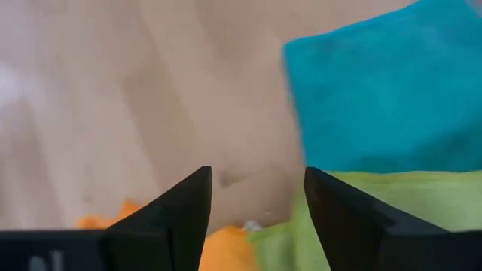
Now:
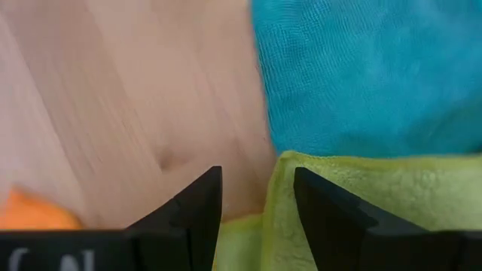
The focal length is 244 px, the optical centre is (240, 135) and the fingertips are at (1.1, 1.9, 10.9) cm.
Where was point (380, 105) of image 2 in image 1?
[395, 130]
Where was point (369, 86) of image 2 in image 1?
[383, 116]
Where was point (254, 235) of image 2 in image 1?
[291, 236]
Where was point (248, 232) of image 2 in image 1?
[285, 234]
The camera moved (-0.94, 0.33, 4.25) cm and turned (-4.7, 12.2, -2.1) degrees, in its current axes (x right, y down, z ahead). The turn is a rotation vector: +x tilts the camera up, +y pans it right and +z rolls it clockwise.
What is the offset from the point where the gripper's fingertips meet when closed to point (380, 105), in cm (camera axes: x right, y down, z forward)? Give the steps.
Match in image 1: (395, 130)
Lens distortion: small
Without the rotation = (395, 130) rotated by (4.7, -12.2, 2.1) degrees = (331, 116)
Shift in x = 331 − 380 = -49 px
Pixels from centre = 331 − 240 = 91 px
Depth = (focal length × move right − pixels from centre × move ahead) ÷ shift = (244 × (-0.94) − 91 × 4.25) ÷ (-49) = (-229.36 − 386.75) ÷ (-49) = -616.11 ÷ (-49) = 12.6 cm
Right of the camera = (x − centre x) × depth ÷ focal length = (380 − 240) × 12.6 ÷ 244 = 7.2 cm
Down from the camera = (y − centre y) × depth ÷ focal length = (105 − 135) × 12.6 ÷ 244 = -1.5 cm
From the fingertips = (right, down, depth) − fingertips = (7.2, -1.5, 12.6) − (1.1, 1.9, 10.9) = (6.1, -3.4, 1.7) cm
If I closed now, would that point be between the fingertips? no
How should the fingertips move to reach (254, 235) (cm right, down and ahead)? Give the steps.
Match in image 1: (291, 236)
Lens distortion: small
Without the rotation = (291, 236) rotated by (4.7, -12.2, 2.1) degrees = (234, 212)
Shift in y = 212 − 235 = -23 px
Pixels from centre = 212 − 135 = 77 px
Depth = (focal length × move down − pixels from centre × move ahead) ÷ shift = (244 × 0.33 − 77 × 4.25) ÷ (-23) = (80.52 − 327.25) ÷ (-23) = -246.73 ÷ (-23) = 10.7 cm
Right of the camera = (x − centre x) × depth ÷ focal length = (254 − 240) × 10.7 ÷ 244 = 0.6 cm
Down from the camera = (y − centre y) × depth ÷ focal length = (235 − 135) × 10.7 ÷ 244 = 4.4 cm
From the fingertips = (right, down, depth) − fingertips = (0.6, 4.4, 10.7) − (1.1, 1.9, 10.9) = (-0.5, 2.5, -0.2) cm
If I closed now, would that point be between the fingertips? no
